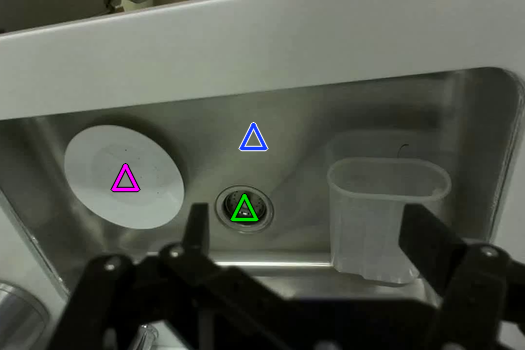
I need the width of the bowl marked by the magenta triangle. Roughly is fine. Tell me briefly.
24 centimeters or so.
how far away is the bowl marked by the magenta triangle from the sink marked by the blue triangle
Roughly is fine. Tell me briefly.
About 27 centimeters, straight-line.
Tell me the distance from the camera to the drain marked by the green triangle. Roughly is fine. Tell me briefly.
Its depth is about 69 centimeters.
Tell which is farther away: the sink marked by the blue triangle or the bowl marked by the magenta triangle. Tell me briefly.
It would be the bowl.
